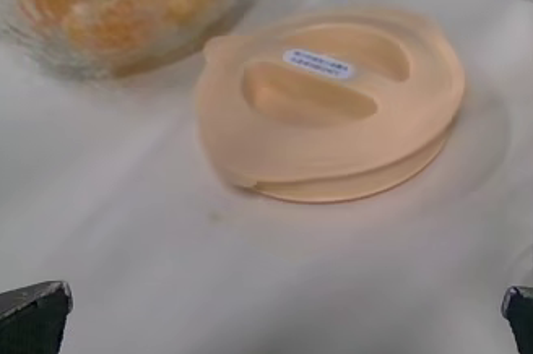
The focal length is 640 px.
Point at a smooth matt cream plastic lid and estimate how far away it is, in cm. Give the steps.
Location: (329, 106)
Opposite edges: (198, 125), (464, 89)
Span in the image = sqrt((464 - 198)^2 + (125 - 89)^2) = 268 px
Actual span: about 12.8 cm
Depth = focal length * actual span / span in the image = 640 * 12.8 / 268 = 30.6 cm
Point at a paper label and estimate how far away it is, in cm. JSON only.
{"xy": [303, 59], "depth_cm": 32.5}
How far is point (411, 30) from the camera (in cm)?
33.7
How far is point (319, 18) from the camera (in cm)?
35.4
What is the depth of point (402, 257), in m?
0.255
